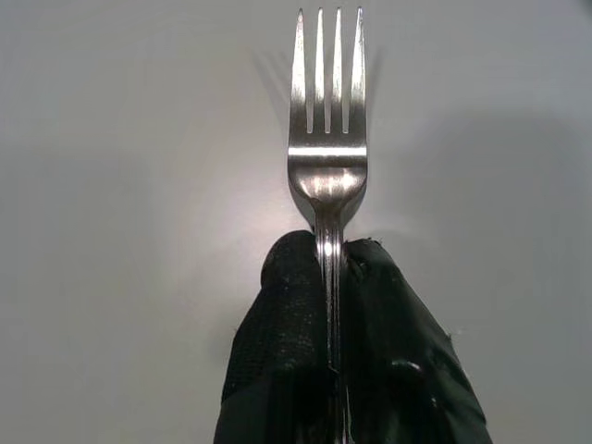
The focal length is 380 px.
- Work out how far the spot at pixel (x=534, y=122) is from the fork at (x=329, y=138).
- 6.5 centimetres
- Need depth of the spot at pixel (x=141, y=150) from the camera.
- 11.3 centimetres
- Report the depth value at the fork at (x=329, y=138).
- 10.4 centimetres
- How far is the spot at pixel (x=321, y=87) from me, looking through this camera?
- 11.0 centimetres
- Next, the distance between the spot at pixel (x=131, y=421) and the spot at pixel (x=321, y=87).
- 10.2 centimetres
- From this vantage point, how far off is the spot at pixel (x=433, y=160)?
- 11.1 centimetres
